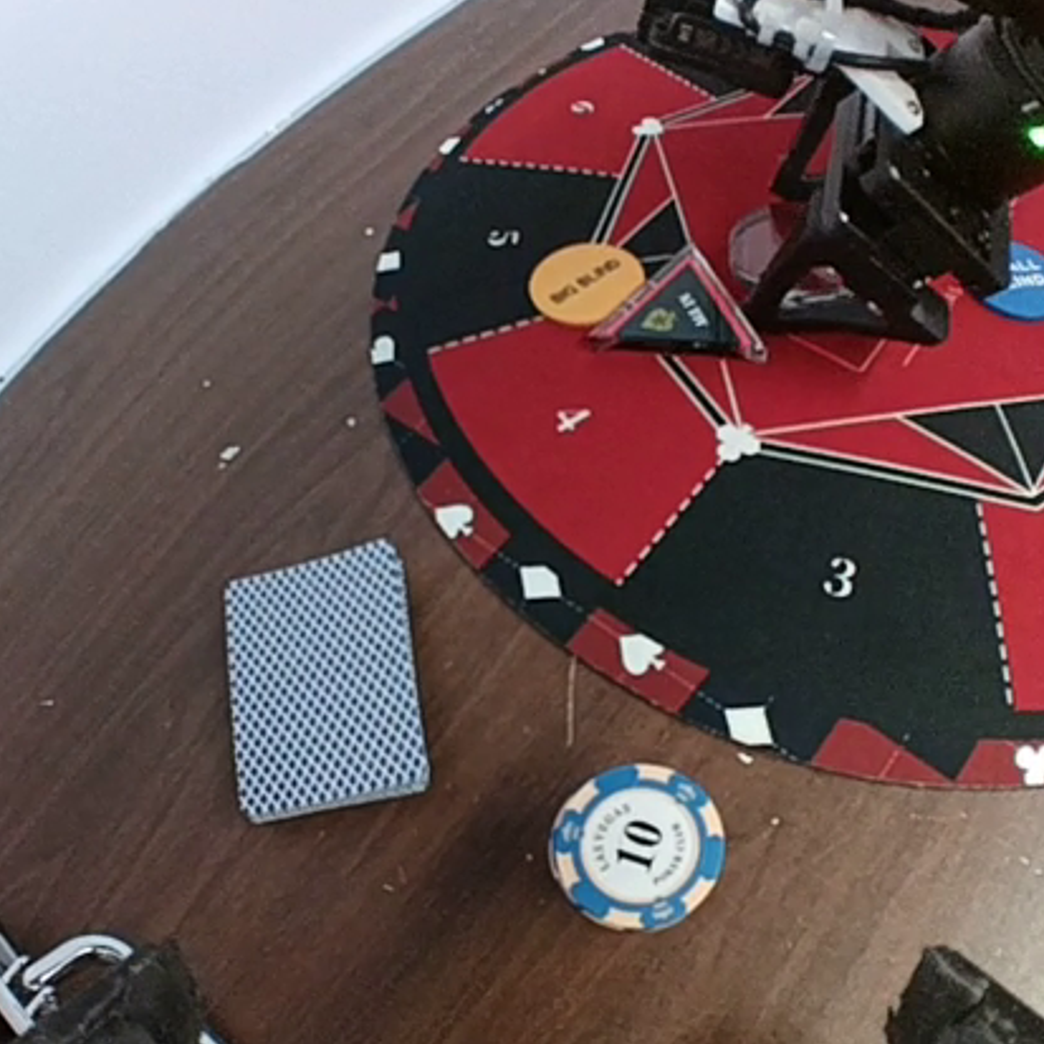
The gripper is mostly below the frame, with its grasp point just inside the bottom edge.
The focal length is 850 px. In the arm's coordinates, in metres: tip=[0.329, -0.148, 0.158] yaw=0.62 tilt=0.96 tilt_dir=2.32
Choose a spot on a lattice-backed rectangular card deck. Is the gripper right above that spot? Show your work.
Lattice-backed rectangular card deck: at (319, 630)
Where the gripper would land: (635, 1010)
Gap right in the image: about -0.098 m
Gap up in the image: about 0.119 m
Image right, in the arm's axes = (cos(yaw), sin(yaw)) = (cos(0.62), sin(0.62)) = (0.814, 0.581)
Image up, in the arm's axes = (-sin(yaw), cos(yaw)) = (-0.581, 0.814)
Move = gap right * image right + gap up * image up = -0.098 * (0.814, 0.581) + 0.119 * (-0.581, 0.814) = (-0.149, 0.040) m
Target = tip + move = (0.329, -0.148) + (-0.149, 0.040) = (0.180, -0.108) m
Distance to move = sqrt((-0.149)^2 + 0.040^2) = 0.154 m
Lined up (within 0.02 m)? 0.154 >= 0.02, so no
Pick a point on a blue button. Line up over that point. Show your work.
Blue button: at (1037, 291)
Where the gripper would land: (635, 1010)
Gap right in the image: about 0.191 m
Gap up in the image: about 0.258 m
Image right, in the arm's axes = (cos(yaw), sin(yaw)) = (cos(0.62), sin(0.62)) = (0.814, 0.581)
Image up, in the arm's axes = (-sin(yaw), cos(yaw)) = (-0.581, 0.814)
Move = gap right * image right + gap up * image up = 0.191 * (0.814, 0.581) + 0.258 * (-0.581, 0.814) = (0.006, 0.321) m
Target = tip + move = (0.329, -0.148) + (0.006, 0.321) = (0.335, 0.173) m
Distance to move = sqrt(0.006^2 + 0.321^2) = 0.321 m
Lined up to begin with (within 0.02 m)? 0.321 >= 0.02, so no
